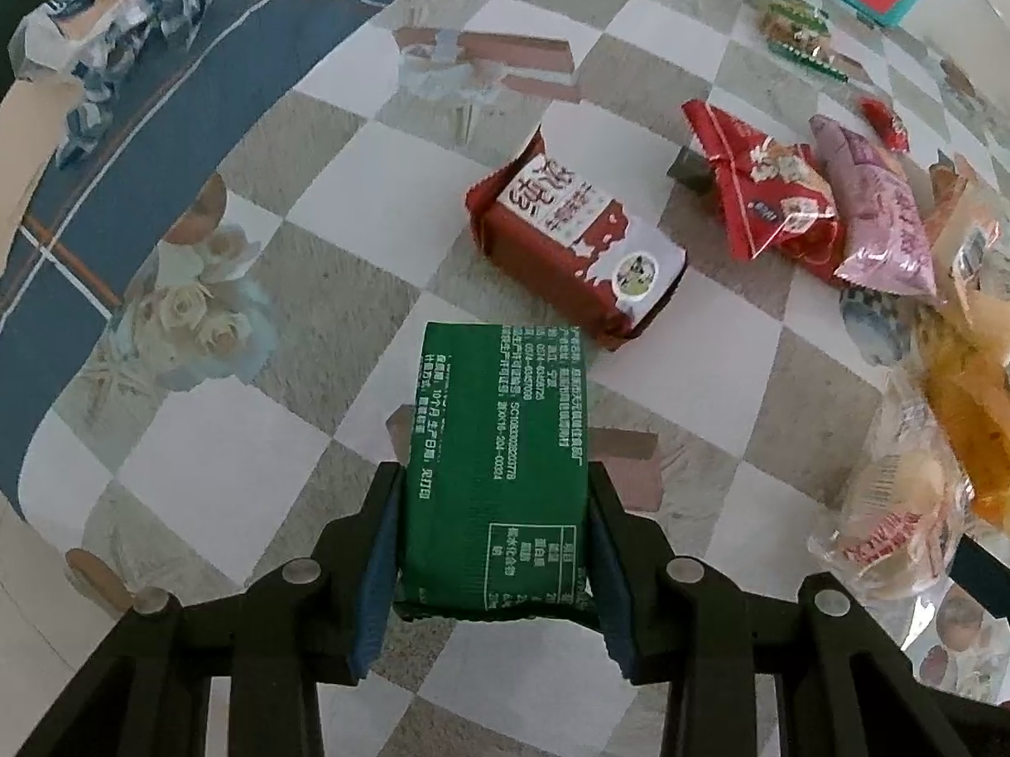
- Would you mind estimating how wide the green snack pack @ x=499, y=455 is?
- It's about 4 centimeters across.
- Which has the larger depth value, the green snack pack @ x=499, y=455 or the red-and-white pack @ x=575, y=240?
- The red-and-white pack is the more distant one.
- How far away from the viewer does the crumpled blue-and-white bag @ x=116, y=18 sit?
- The depth is 17 centimeters.
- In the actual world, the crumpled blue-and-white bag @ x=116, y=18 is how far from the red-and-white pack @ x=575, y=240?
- It's about 26 centimeters.
